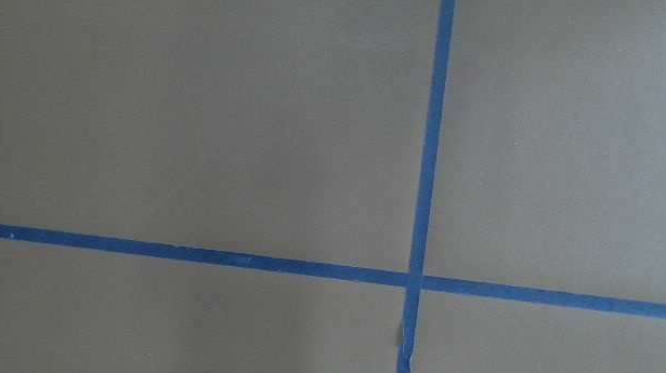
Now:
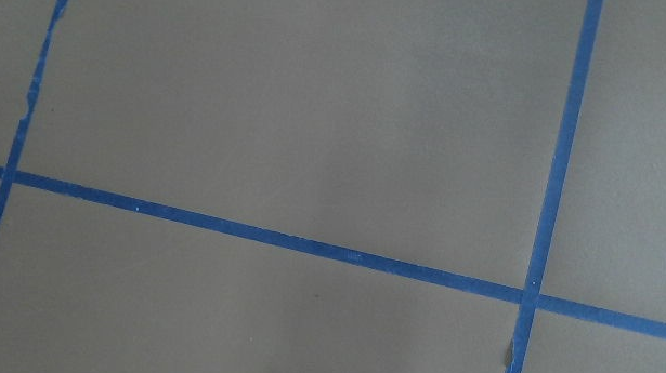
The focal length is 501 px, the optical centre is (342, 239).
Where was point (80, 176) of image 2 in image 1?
out of view
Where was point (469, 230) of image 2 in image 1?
[352, 222]
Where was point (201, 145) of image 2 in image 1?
[73, 162]
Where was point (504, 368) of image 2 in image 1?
[397, 348]
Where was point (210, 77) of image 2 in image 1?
[73, 90]
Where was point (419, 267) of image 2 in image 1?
[308, 263]
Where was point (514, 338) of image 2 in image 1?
[404, 320]
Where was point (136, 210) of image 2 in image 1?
[12, 237]
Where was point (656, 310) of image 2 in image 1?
[528, 278]
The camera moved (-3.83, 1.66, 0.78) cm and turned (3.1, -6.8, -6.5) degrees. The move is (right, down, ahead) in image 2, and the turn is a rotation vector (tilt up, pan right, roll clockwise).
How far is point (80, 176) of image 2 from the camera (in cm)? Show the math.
In image 1: out of view, so can't triangulate
Estimated depth ≈ 38.5 cm
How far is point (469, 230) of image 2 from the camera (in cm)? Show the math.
In image 1: (352, 222)
Lens distortion: small
Without the rotation = (352, 222) rotated by (-3.1, 6.8, 6.5) degrees = (412, 254)
Parallax in x = 412 - 469 = -57 px
Pixels from centre = 412 - 342 = 70 px
Depth = (focal length · move right - pixels from centre · move ahead) / parallax = (501 · (-3.83) - 70 · 0.78) / (-57) = (-1918.83 - 54.6) / (-57) = -1973.43 / (-57) = 34.6 cm
